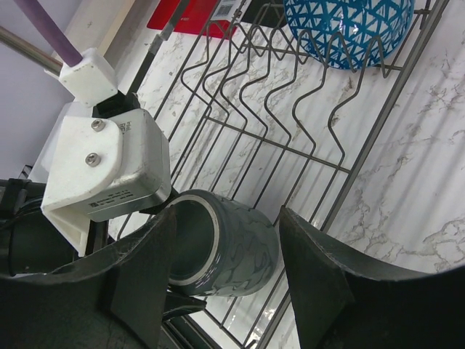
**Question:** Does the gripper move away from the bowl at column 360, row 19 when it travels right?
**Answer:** No

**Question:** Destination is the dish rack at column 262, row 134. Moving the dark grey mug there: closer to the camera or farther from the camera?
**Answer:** farther

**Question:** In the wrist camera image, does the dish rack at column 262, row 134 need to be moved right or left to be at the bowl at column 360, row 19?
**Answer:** right

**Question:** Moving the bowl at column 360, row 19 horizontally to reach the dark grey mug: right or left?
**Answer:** left

